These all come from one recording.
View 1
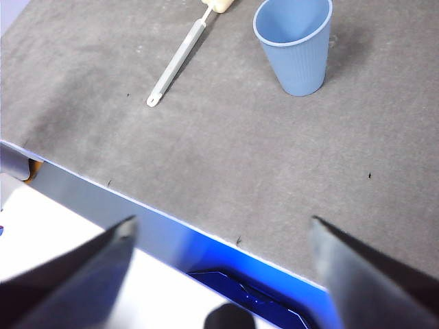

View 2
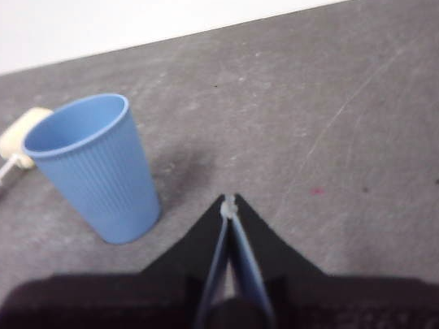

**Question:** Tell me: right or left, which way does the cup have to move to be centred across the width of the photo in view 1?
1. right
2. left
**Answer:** 2. left

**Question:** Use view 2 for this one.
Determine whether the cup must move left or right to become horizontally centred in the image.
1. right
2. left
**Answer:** 1. right

